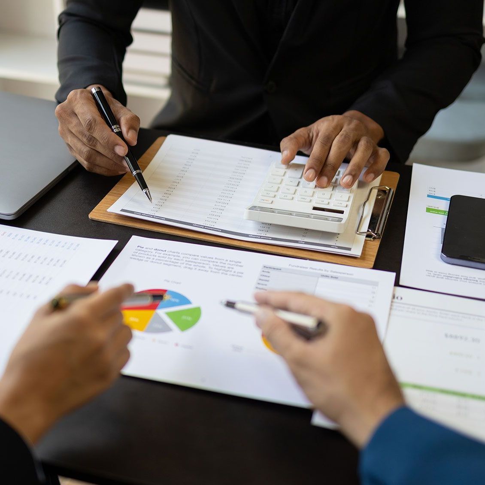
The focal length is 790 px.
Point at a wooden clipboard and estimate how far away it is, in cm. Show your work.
Pixel: (227, 241)
Opposite edges: (101, 202), (377, 248)
Span in the image = √((377 − 101)² + (248 − 202)²) = 280 px
Physical span ≈ 30.4 cm
Depth = focal length × physical span ÷ span in the image = 790 × 30.4 ÷ 280 = 85.8 cm
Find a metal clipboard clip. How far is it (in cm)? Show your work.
Pixel: (377, 212)
Opposite edges: (368, 238), (386, 185)
Span in the image = √((386 − 368)² + (238 − 185)²) = 56 px
Physical span ≈ 6.3 cm
Depth = focal length × physical span ÷ span in the image = 790 × 6.3 ÷ 56 = 88.9 cm
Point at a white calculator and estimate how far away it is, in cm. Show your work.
Pixel: (301, 200)
Opposite edges: (256, 194), (351, 207)
Span in the image = √((351 − 256)² + (207 − 194)²) = 96 px
Physical span ≈ 10.4 cm
Depth = focal length × physical span ÷ span in the image = 790 × 10.4 ÷ 96 = 85.6 cm
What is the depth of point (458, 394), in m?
0.684
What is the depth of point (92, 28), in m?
1.106
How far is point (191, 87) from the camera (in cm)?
120.4
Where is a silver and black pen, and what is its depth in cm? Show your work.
Pixel: (118, 132)
Opposite edges: (94, 88), (151, 201)
Span in the image = √((151 − 94)² + (201 − 88)²) = 127 px
Physical span ≈ 15.0 cm
Depth = focal length × physical span ÷ span in the image = 790 × 15.0 ÷ 127 = 93.3 cm
